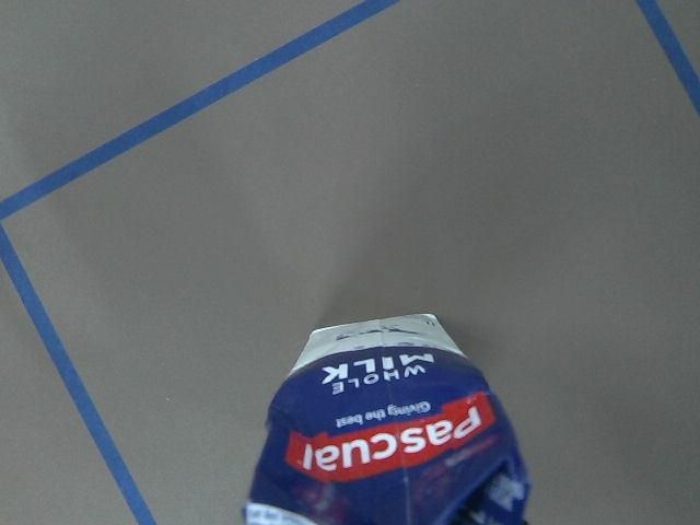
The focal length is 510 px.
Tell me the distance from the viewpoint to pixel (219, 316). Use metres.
~0.299 m.
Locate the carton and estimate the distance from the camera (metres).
(394, 439), 0.142 m
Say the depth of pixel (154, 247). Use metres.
~0.301 m.
